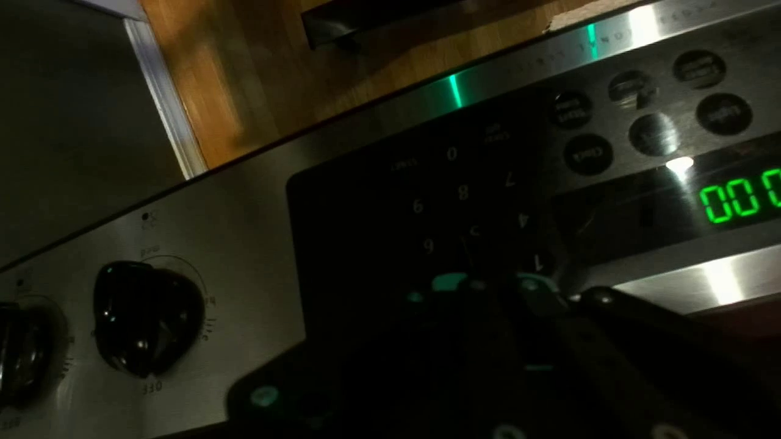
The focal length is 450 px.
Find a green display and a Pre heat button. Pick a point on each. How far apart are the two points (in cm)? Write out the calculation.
Green display: pixel (730, 199), depth ≈ 16.1 cm
Pre heat button: pixel (587, 150), depth ≈ 17.9 cm
Difference in the image plane ≈ 4.8 cm
Depth difference = 17.9 - 16.1 = 1.8 cm
Total distance = √(difference in the image plane² + depth difference²) = √(4.8² + 1.8²) = 5.1 cm
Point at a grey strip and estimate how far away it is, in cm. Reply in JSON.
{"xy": [172, 111], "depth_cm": 104.6}
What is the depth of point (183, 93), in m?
1.081
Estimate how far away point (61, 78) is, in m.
0.779
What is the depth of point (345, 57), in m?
1.022
